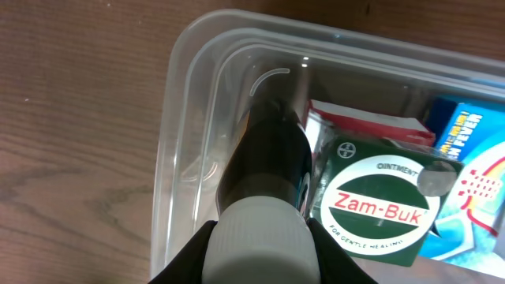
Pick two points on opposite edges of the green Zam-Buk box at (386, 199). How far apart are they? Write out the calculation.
Actual span ≈ 5.9 cm
Endpoints: (319, 181), (436, 214)
Span in pixels = √((436 − 319)² + (214 − 181)²) = 122 px
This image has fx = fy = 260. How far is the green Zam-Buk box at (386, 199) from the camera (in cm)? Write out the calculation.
Depth = focal length × actual span / span in pixels = 260 × 5.9 / 122 = 12.6 cm
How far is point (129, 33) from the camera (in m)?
0.17
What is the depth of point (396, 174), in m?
0.12
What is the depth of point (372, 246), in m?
0.13
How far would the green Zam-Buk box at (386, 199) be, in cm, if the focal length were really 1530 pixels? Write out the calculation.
Depth = focal length × actual span / span in pixels = 1530 × 5.9 / 122 = 74.0 cm
